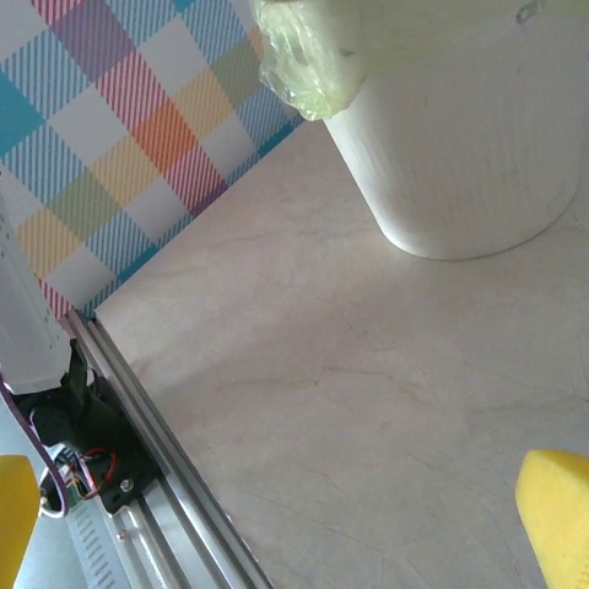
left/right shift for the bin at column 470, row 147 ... 16.4 cm to the right
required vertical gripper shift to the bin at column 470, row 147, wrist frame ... 0.8 cm up
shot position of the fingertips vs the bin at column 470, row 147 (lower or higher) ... lower
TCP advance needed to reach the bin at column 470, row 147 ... 34.3 cm
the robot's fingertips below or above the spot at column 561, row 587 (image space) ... above
